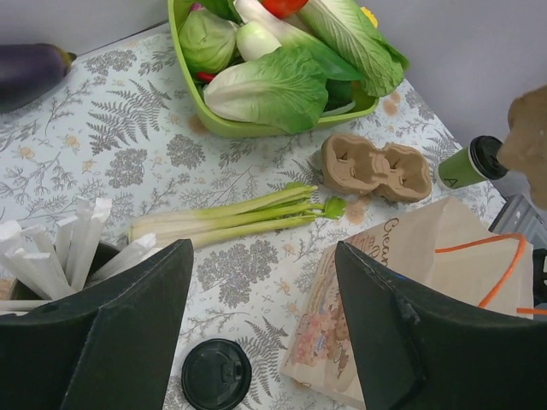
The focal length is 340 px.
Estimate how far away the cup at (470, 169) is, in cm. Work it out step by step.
Real span ≈ 7.3 cm
Opposite edges: (465, 147), (474, 183)
Span in pixels = √((474 - 465)² + (183 - 147)²) = 37 px
Depth = focal length × real span / span in pixels = 340 × 7.3 / 37 = 67.1 cm
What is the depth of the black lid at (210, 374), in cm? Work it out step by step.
Real span ≈ 9.2 cm
Opposite edges: (182, 374), (251, 374)
Span in pixels = 251 - 182 = 69 px
Depth = focal length × real span / span in pixels = 340 × 9.2 / 69 = 45.3 cm
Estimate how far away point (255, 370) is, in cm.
47.3
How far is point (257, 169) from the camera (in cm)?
57.2
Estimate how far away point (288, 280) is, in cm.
53.1
